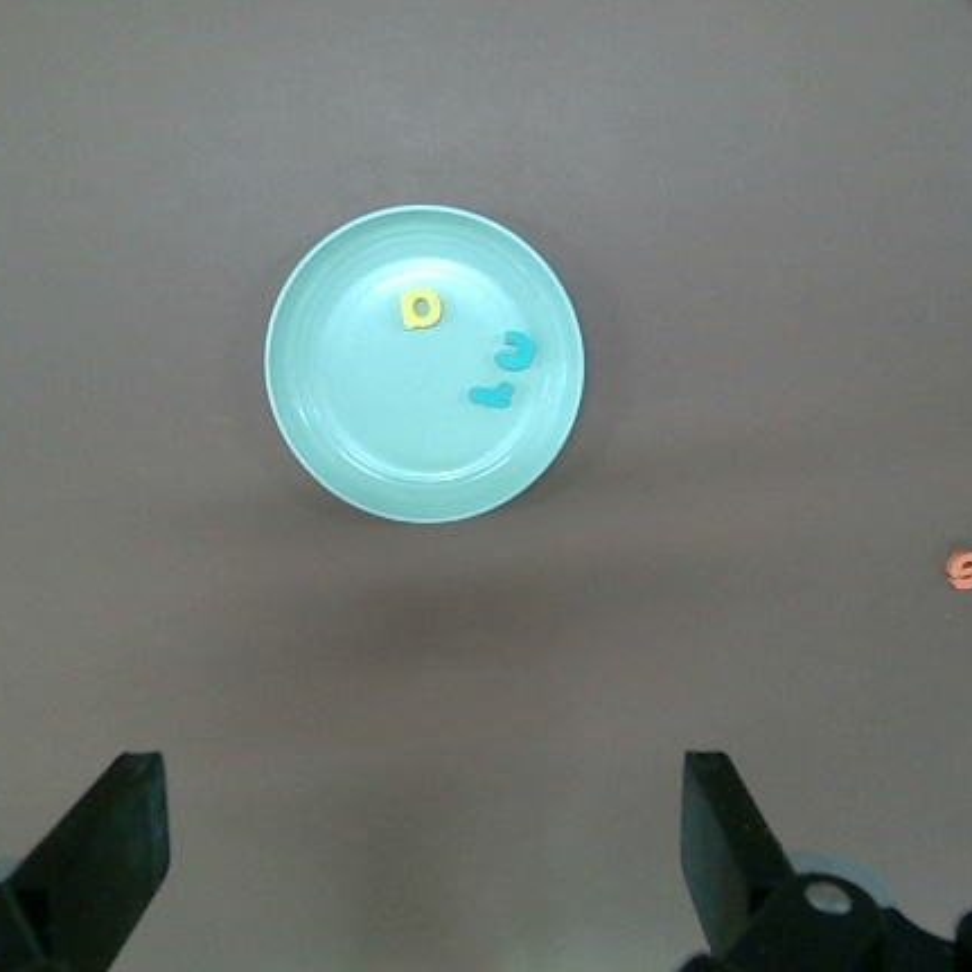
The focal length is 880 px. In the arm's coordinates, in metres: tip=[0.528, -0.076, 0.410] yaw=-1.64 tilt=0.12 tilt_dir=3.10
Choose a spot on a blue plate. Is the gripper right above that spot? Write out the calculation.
Blue plate: at (422, 341)
Going straight down, the gripper lands at: (464, 403)
Gap right in the image ≈ -0.025 m
Gap up in the image ≈ 0.040 m
Image right, in the arm's axes = (cos(yaw), sin(yaw)) = (cos(-1.64), sin(-1.64)) = (-0.069, -0.998)
Image up, in the arm's axes = (-sin(yaw), cos(yaw)) = (0.998, -0.069)
Move = gap right * image right + gap up * image up = -0.025 * (-0.069, -0.998) + 0.040 * (0.998, -0.069) = (0.042, 0.022) m
Goal = tip + move = (0.528, -0.076) + (0.042, 0.022) = (0.570, -0.054) m
Length of the move = sqrt(0.042^2 + 0.022^2) = 0.047 m
Lined up (within 0.02 m)? 0.047 >= 0.02, so no
